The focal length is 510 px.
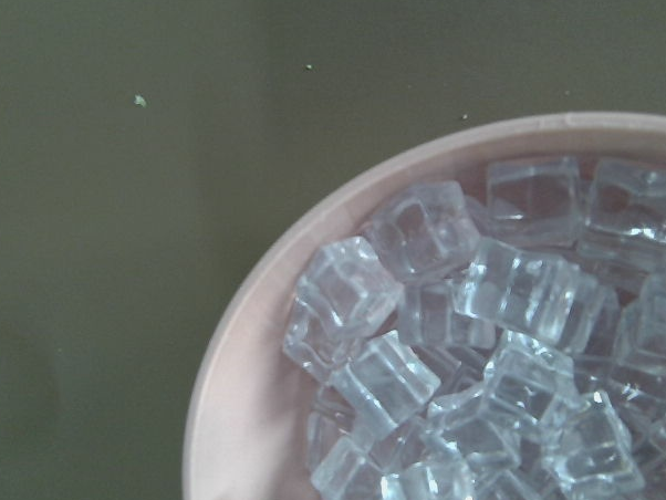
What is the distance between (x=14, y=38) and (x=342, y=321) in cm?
23.0

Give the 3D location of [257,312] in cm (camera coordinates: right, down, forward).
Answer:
(-2.2, 1.8, 14.6)

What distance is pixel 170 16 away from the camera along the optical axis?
235 mm

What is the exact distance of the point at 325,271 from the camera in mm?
149

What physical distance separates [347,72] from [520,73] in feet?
0.231

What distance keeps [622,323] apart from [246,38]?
0.186m

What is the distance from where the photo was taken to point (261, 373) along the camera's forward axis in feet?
0.561

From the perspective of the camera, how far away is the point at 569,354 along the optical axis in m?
0.152

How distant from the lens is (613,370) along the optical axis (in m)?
0.151

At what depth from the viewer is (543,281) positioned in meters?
0.137

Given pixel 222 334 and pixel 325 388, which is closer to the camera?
pixel 222 334

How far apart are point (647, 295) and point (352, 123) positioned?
0.432 feet

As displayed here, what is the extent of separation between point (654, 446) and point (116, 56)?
0.267m

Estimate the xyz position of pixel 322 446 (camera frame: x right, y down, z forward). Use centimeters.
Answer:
(-0.4, 7.2, 18.7)

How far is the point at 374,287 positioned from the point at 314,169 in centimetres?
9.4

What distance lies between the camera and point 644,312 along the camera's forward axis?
0.460 feet

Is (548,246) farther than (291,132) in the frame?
No

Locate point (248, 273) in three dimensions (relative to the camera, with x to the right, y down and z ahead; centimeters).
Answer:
(-4.0, 1.1, 24.1)

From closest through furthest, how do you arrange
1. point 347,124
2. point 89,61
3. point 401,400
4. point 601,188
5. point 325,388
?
point 601,188 < point 401,400 < point 325,388 < point 347,124 < point 89,61

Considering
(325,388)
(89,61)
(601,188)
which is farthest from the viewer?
(89,61)

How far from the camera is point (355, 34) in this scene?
0.709 feet

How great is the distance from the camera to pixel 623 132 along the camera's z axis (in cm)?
11.1
